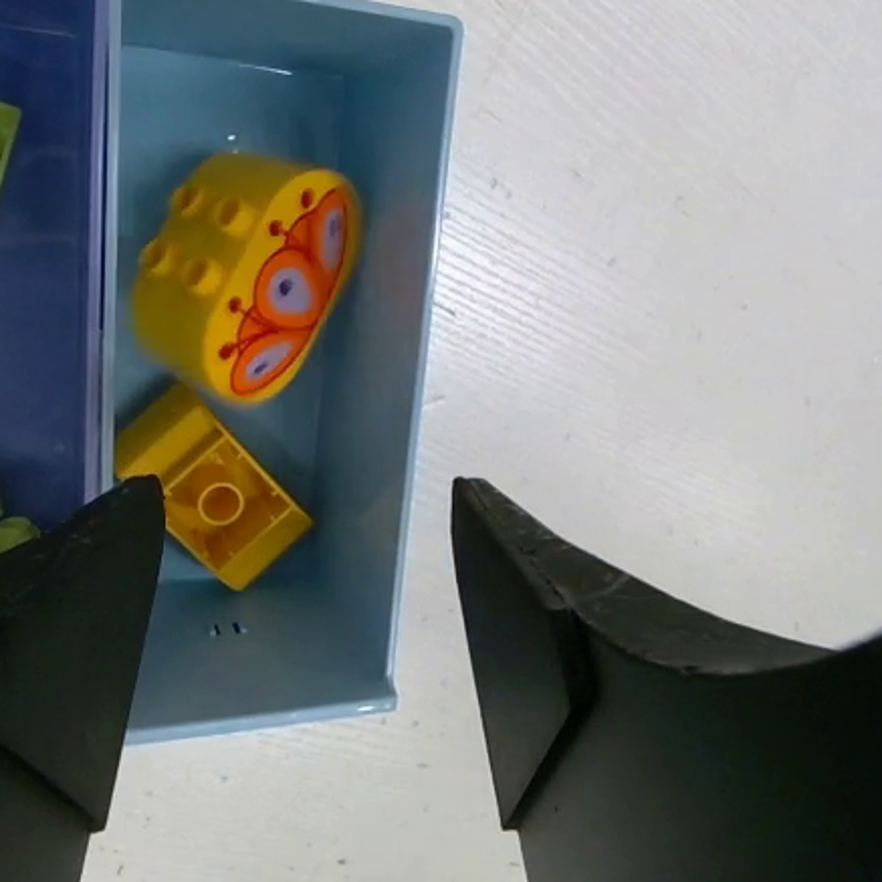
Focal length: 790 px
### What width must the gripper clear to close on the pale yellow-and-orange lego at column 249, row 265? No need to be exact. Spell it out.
forty-eight millimetres

